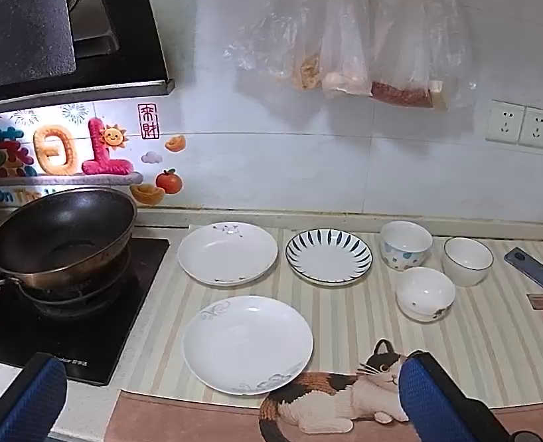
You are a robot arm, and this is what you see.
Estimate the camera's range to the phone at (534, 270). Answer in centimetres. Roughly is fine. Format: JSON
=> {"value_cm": 79}
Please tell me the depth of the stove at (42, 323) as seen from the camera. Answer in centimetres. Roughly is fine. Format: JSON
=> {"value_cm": 66}
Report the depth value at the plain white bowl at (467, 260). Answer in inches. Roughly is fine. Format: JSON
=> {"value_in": 31}
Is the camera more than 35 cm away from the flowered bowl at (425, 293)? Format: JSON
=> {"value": true}
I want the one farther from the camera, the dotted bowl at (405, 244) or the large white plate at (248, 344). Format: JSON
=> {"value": "dotted bowl"}
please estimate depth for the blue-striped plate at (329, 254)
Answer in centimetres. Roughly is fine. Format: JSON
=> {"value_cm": 85}
